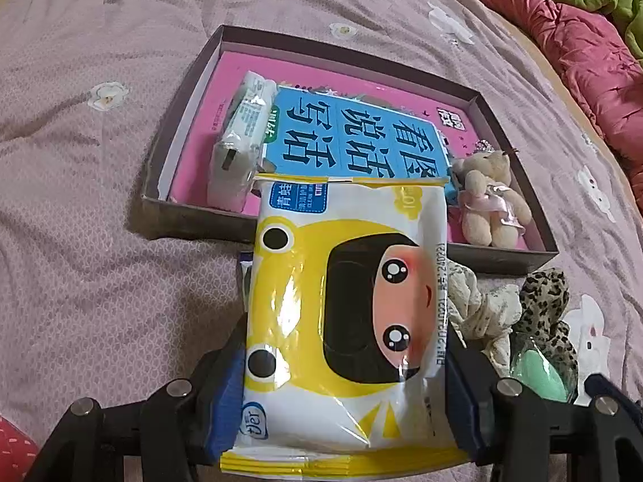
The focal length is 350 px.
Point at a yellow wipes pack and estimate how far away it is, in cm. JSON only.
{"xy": [348, 294], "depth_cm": 11.2}
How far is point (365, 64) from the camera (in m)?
0.34
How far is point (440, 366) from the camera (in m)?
0.10
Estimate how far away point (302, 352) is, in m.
0.10
